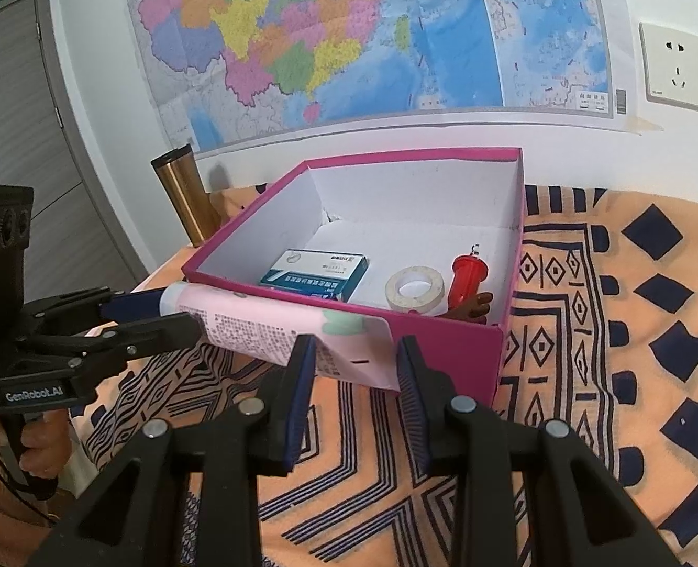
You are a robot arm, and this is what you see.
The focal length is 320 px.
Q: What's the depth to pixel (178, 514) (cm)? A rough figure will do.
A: Close to 5 cm.
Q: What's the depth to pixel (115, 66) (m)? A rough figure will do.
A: That's 0.61 m.
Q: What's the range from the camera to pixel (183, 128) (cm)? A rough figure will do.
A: That's 62 cm.
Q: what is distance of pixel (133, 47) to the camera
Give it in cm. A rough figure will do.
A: It's 52 cm away.
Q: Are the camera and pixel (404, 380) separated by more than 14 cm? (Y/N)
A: N
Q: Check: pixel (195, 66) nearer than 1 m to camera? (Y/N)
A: Y
